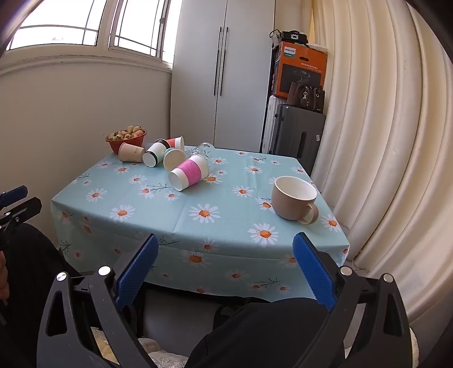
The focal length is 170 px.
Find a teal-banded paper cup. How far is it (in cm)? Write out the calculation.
Location: (174, 158)
Edges: (163, 165), (182, 150)
Span in pixels = √((182 − 163)² + (165 − 150)²) = 24 px
True span ≈ 7.0 cm
Depth = focal length × true span / span in pixels = 170 × 7.0 / 24 = 49.6 cm
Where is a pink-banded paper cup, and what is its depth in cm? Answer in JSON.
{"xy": [188, 173], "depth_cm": 41.6}
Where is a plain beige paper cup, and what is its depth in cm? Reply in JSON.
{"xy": [130, 153], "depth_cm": 52.6}
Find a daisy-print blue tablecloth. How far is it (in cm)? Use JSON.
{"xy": [181, 214], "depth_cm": 35.5}
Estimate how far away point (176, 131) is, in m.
1.810
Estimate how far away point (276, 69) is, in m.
1.269
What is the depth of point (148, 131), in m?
1.382
